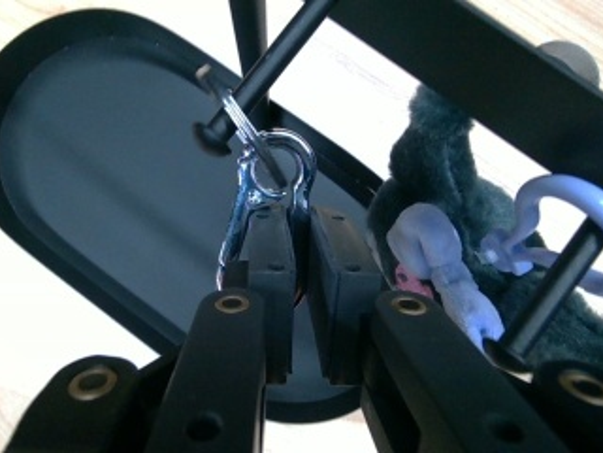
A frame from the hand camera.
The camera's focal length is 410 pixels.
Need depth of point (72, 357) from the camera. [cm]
24.4
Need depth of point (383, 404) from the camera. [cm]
7.2
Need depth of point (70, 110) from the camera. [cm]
25.6
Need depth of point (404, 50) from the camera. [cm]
9.1
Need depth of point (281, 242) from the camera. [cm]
9.1
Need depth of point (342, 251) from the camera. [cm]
8.7
